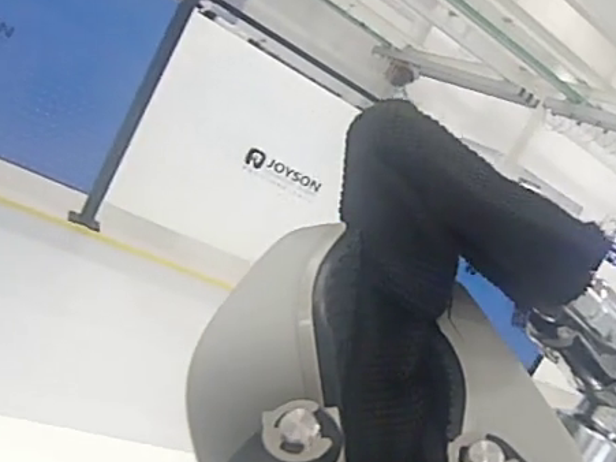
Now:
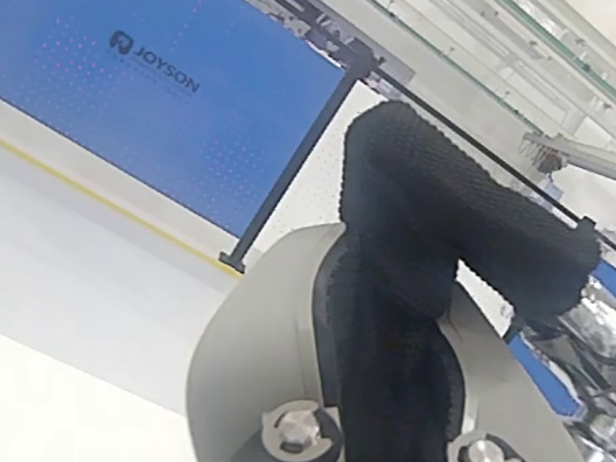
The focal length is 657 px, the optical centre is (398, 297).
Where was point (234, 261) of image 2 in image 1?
[86, 219]
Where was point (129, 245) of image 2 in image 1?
out of view
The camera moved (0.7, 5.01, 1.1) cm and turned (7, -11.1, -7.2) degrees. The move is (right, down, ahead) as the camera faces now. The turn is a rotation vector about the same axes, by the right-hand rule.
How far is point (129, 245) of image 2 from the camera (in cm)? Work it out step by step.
In image 1: out of view, so can't triangulate
Depth ≈ 261.3 cm
